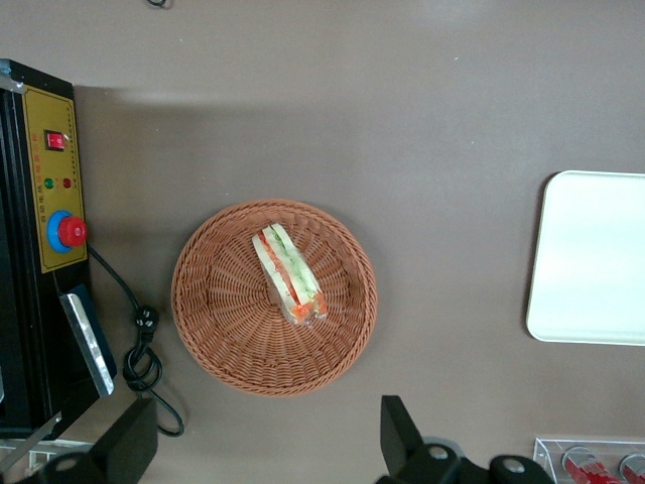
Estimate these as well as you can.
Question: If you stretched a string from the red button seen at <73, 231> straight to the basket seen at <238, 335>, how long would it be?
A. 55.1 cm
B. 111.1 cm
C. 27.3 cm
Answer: C

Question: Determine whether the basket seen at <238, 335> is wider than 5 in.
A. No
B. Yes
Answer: B

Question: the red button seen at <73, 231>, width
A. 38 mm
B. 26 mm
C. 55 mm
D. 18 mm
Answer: A

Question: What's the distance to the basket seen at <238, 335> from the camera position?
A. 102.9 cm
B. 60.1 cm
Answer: B

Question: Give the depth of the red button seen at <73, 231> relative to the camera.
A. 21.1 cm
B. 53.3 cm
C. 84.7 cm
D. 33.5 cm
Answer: B

